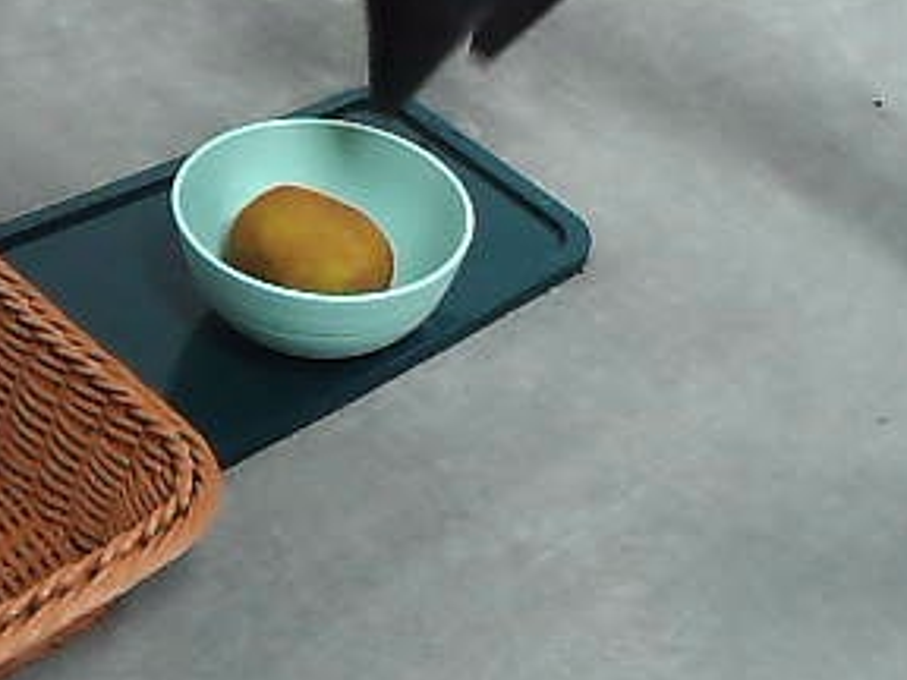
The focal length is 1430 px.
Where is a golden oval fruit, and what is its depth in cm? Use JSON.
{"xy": [310, 237], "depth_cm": 57.1}
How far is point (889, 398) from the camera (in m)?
0.628
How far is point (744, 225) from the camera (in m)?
0.706
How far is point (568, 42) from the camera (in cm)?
80.9
